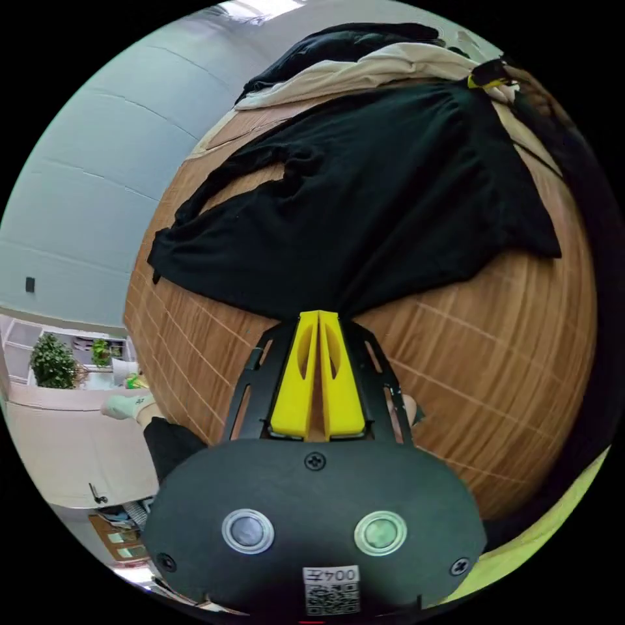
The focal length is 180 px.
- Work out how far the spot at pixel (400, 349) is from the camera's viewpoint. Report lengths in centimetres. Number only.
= 17.4
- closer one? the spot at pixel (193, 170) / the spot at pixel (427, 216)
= spot at pixel (427, 216)
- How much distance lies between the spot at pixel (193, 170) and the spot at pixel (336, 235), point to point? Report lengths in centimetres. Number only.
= 83.1
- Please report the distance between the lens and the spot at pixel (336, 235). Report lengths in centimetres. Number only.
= 20.8
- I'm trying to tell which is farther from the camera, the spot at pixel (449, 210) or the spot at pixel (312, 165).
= spot at pixel (312, 165)
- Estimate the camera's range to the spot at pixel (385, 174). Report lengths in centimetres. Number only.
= 17.9
